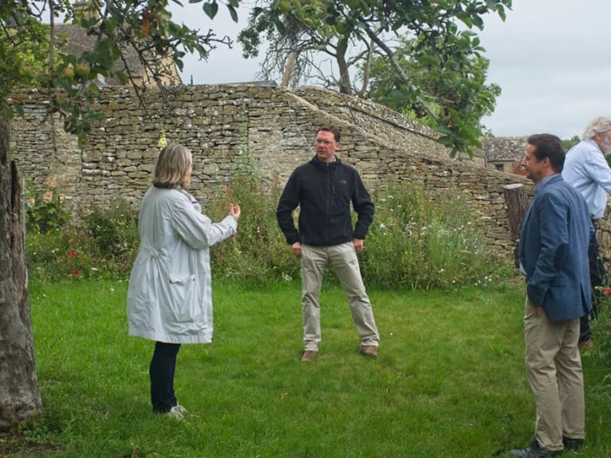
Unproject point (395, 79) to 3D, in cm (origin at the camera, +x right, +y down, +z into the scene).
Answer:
(44, -73, 345)

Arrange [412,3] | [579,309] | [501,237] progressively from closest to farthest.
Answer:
1. [412,3]
2. [579,309]
3. [501,237]

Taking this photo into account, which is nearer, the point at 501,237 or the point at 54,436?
the point at 54,436

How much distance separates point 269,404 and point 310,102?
440 inches

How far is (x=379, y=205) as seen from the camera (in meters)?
11.3

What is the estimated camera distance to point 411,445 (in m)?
4.60

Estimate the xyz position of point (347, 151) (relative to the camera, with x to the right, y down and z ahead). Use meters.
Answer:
(0.79, -1.46, 13.31)

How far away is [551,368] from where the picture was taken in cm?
419

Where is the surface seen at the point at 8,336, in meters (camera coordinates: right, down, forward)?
(-1.91, 0.69, 4.60)

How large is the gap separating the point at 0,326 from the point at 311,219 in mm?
2899

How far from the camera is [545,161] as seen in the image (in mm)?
4238

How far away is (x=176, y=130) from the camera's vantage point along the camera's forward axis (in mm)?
14187

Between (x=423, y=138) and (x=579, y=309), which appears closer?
(x=579, y=309)

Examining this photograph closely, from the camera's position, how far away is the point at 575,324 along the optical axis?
4.24 meters

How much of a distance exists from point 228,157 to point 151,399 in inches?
367

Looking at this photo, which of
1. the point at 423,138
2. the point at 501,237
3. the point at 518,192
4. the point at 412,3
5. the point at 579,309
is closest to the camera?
the point at 412,3

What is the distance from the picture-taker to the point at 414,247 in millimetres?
9929

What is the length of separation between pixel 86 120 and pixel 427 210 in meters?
8.09

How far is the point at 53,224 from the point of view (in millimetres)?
13306

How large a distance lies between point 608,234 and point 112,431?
5486 millimetres

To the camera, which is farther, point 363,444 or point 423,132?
point 423,132

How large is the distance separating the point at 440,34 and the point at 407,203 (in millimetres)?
7923

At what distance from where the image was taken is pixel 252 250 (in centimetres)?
1073
